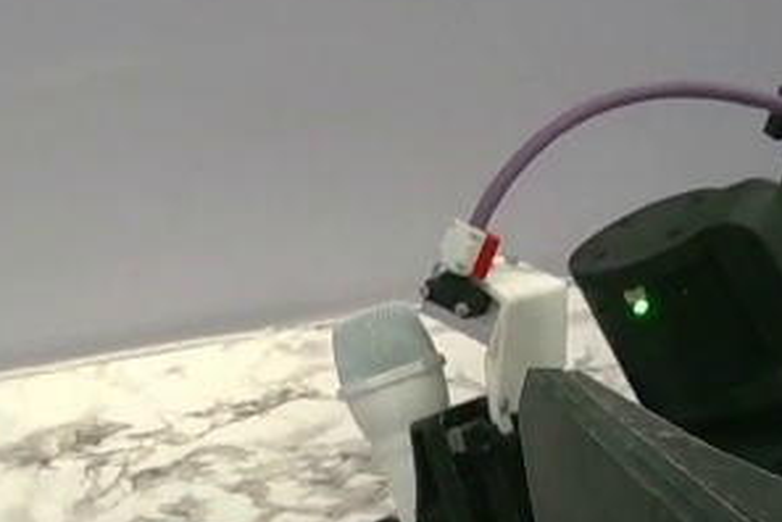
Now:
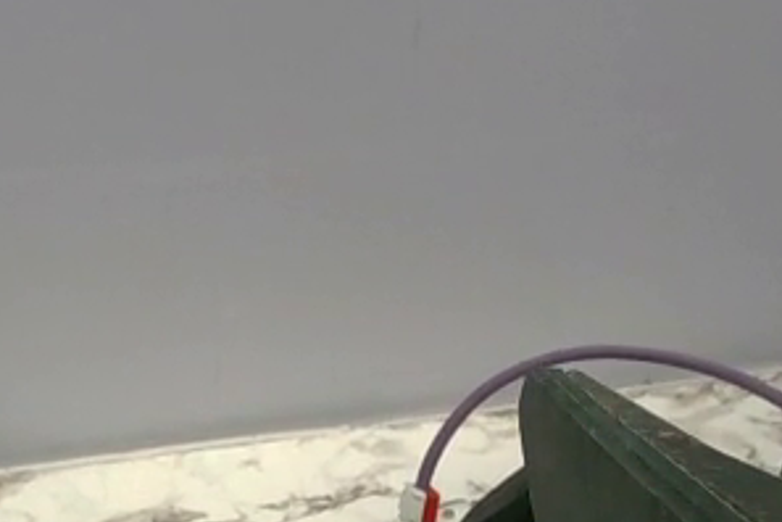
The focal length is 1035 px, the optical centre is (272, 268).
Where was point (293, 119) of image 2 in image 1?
[206, 13]
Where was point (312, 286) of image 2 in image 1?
[231, 187]
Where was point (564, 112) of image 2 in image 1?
[489, 0]
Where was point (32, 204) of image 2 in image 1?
out of view
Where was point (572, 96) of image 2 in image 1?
out of view
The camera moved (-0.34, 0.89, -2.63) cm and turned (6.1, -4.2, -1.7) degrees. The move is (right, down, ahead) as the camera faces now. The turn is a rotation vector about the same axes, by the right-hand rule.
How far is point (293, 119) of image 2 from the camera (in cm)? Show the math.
In image 1: (206, 13)
Lens distortion: small
Without the rotation = (206, 13) rotated by (-6.1, 4.2, 1.7) degrees = (288, 127)
Disparity in y = 127 - 119 = 8 px, too small to triangulate
Depth ≈ 71.6 cm
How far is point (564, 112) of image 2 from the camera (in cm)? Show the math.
In image 1: (489, 0)
Lens distortion: small
Without the rotation = (489, 0) rotated by (-6.1, 4.2, 1.7) degrees = (570, 119)
Disparity in y = 119 - 112 = 7 px, too small to triangulate
Depth ≈ 77.2 cm
